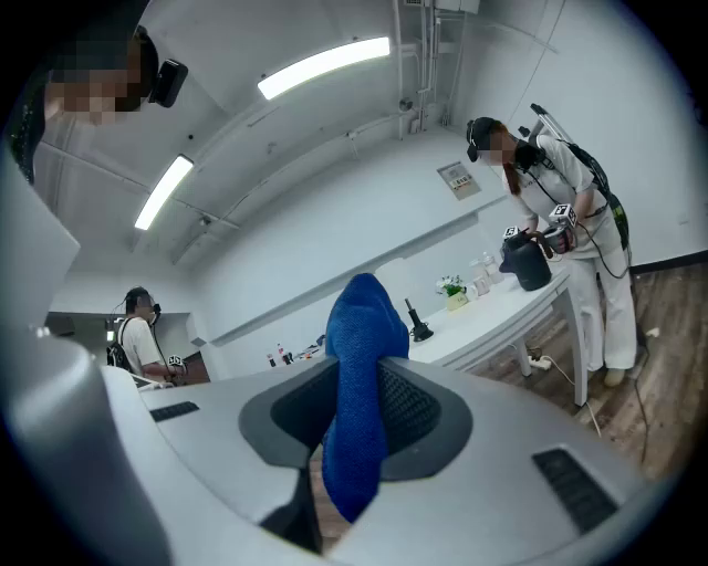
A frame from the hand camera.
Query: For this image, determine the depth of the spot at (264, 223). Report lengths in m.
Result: around 2.46 meters
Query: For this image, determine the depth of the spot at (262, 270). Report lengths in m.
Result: around 2.38 meters
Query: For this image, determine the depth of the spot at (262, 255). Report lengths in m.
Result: around 2.40 meters
